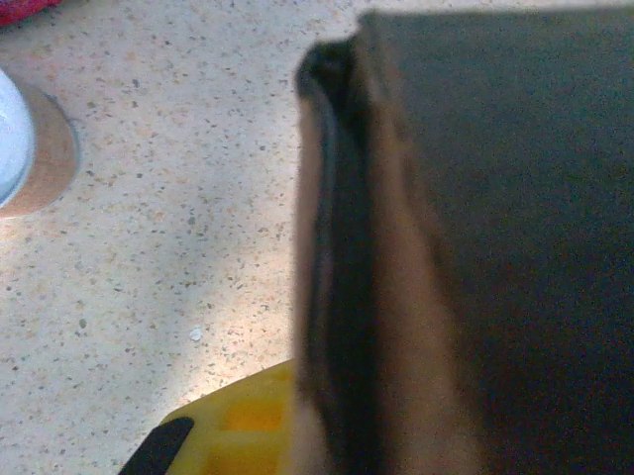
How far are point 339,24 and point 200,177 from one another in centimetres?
13.4

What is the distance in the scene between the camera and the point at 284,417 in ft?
0.233

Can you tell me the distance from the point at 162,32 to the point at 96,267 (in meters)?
0.141

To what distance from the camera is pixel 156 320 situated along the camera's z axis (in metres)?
0.234

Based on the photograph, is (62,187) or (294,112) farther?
(294,112)

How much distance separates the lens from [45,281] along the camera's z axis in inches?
8.42

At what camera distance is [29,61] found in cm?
20.1

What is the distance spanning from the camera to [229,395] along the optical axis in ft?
0.234

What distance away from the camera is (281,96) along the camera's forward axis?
24.3 centimetres

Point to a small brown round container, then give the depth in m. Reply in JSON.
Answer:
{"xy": [30, 148], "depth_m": 0.155}

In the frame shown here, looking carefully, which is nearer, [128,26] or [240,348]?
[128,26]

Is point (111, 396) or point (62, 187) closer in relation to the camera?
point (62, 187)

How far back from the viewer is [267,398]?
71 millimetres

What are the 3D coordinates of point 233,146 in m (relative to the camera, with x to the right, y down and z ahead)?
(-0.052, -0.055, 0.237)

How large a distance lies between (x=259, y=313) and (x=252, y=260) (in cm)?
3.5

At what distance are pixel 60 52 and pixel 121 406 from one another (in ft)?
0.673

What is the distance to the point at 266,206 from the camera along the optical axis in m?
0.247

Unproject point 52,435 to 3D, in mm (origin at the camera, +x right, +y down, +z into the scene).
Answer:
(-154, 116, 222)
